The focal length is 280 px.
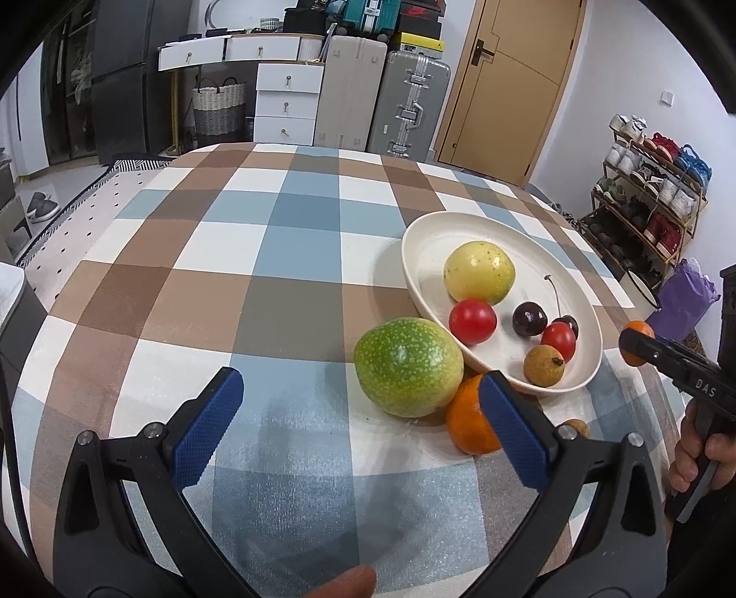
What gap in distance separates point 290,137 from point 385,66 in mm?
650

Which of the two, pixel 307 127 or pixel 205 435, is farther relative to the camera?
pixel 307 127

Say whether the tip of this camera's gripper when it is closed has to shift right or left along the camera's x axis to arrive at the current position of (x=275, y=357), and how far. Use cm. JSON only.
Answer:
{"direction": "left", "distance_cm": 4.8}

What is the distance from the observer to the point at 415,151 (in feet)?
4.749

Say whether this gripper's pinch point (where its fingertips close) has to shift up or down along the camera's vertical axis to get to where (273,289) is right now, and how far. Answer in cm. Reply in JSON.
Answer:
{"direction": "up", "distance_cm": 3.4}

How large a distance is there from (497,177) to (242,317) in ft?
8.118

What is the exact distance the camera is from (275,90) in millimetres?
1179

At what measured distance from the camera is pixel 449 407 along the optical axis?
0.416 ft

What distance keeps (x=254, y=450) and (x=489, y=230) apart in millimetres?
282

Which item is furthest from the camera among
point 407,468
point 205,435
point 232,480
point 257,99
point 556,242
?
point 257,99

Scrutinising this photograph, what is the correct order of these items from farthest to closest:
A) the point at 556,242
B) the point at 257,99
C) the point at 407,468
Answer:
1. the point at 257,99
2. the point at 556,242
3. the point at 407,468

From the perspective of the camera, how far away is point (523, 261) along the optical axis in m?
0.267

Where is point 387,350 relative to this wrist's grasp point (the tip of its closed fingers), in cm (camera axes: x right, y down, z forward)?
(1.2, -0.8, -1.1)

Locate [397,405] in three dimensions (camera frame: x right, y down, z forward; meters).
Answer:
(0.016, 0.052, 0.117)

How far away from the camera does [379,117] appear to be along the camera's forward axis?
1.323 meters

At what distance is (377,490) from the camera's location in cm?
10.9

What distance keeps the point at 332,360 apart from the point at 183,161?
36.1cm

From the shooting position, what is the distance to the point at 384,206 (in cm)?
30.0

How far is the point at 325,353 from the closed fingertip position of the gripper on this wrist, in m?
0.036

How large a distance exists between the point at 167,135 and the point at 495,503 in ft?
6.939

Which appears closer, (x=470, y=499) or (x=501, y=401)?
(x=501, y=401)

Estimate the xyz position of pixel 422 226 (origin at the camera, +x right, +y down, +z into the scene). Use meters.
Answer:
(0.054, -0.054, 0.241)

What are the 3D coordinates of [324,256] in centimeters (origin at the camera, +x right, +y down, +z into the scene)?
(-2.9, -2.5, 22.2)

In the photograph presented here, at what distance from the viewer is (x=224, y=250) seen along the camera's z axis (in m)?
0.205

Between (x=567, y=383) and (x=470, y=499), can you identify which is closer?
(x=470, y=499)

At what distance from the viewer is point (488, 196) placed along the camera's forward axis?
15.84 inches

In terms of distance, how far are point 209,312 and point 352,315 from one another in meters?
0.094
